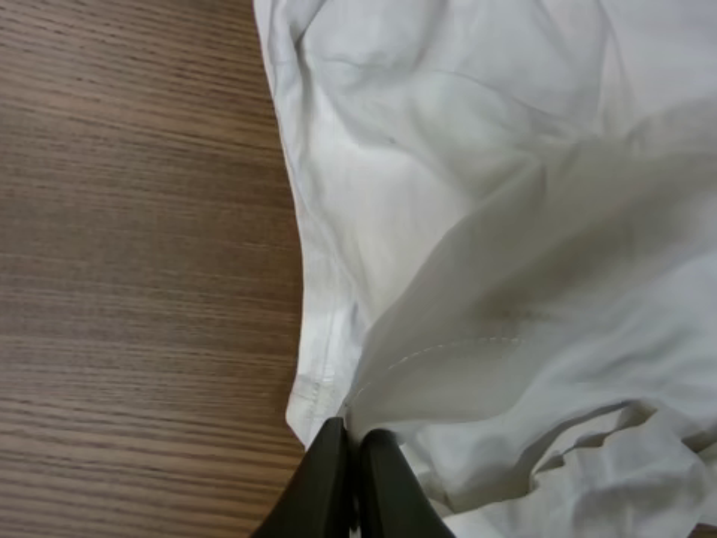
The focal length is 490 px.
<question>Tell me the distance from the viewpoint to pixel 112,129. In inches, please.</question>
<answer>7.3 inches</answer>
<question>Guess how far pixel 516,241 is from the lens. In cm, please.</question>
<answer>21.4 centimetres</answer>
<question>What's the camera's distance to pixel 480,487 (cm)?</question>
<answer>23.6 centimetres</answer>
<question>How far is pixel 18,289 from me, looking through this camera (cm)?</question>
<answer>19.7 centimetres</answer>
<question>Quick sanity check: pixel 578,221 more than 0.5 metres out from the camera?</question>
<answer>No</answer>
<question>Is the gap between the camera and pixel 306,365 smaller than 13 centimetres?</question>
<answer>No</answer>
